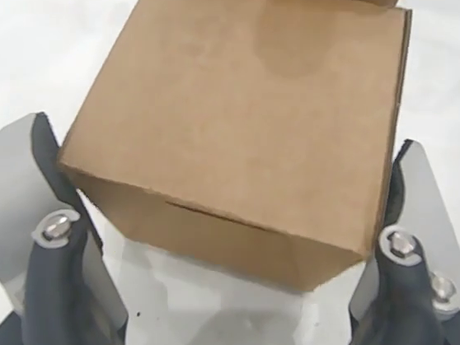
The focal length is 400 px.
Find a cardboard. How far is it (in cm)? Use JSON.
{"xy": [232, 131], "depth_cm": 10.3}
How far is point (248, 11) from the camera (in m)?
0.121
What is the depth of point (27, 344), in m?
0.068
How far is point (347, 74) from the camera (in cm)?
11.1
